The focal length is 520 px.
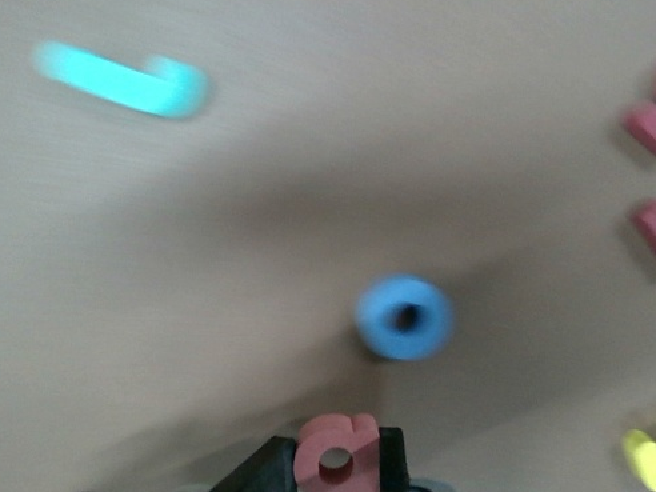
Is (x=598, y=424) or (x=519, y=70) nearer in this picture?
(x=519, y=70)

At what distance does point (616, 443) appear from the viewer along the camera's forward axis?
0.573ft

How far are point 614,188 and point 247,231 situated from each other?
0.376ft

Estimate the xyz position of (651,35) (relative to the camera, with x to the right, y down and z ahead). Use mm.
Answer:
(97, -64, 150)

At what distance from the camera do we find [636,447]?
0.170 meters

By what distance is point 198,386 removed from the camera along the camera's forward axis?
0.517ft

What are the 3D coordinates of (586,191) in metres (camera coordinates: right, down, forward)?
(0.081, -0.017, 0.157)

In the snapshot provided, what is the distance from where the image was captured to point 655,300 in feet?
0.545

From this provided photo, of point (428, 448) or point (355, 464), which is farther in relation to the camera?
point (428, 448)

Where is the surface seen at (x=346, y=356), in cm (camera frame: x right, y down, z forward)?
(0.6, 3.5, 16.0)

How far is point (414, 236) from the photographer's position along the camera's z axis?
155mm

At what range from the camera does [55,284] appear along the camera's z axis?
14.9 cm

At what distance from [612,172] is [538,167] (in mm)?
25

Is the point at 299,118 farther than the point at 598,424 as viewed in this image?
No

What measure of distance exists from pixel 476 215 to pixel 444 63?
45 millimetres

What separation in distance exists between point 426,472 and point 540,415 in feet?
0.144

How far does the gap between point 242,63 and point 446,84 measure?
0.188 ft

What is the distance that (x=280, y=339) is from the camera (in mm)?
157

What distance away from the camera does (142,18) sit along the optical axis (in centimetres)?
13.9

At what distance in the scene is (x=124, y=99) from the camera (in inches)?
5.30

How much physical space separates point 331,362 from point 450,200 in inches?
2.42
